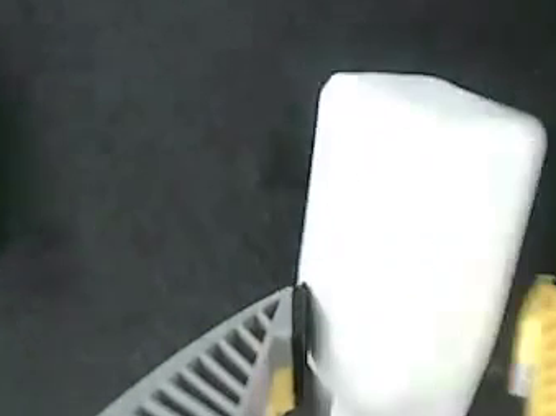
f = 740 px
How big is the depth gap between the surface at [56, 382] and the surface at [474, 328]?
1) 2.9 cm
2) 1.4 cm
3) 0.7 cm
1
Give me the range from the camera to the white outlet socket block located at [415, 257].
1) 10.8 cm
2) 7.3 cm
1
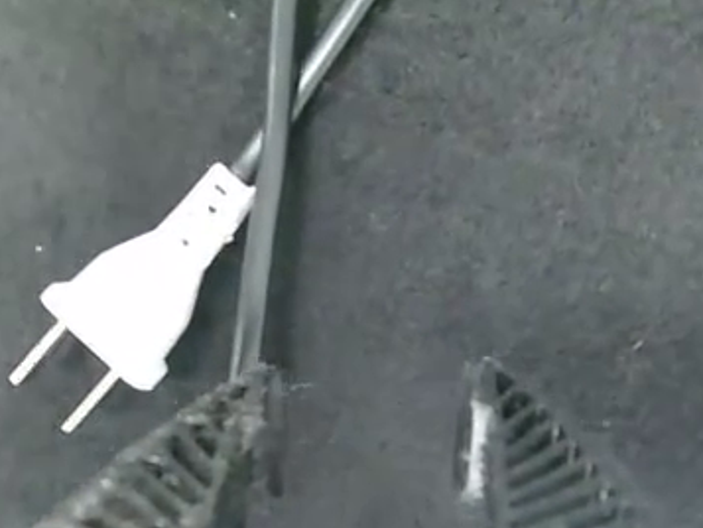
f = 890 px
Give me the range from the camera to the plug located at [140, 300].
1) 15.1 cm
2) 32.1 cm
1
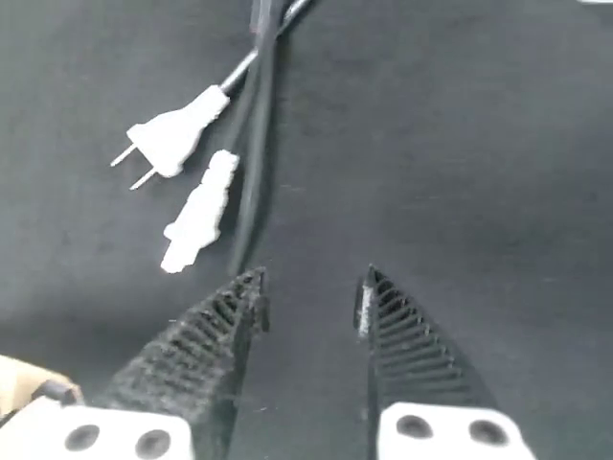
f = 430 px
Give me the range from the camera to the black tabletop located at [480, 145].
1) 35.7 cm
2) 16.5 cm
2
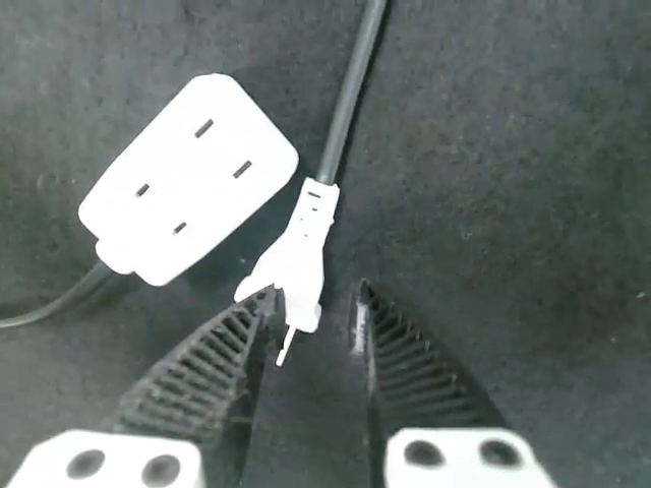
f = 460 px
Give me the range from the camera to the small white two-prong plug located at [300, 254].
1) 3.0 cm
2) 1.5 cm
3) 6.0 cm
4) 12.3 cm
4
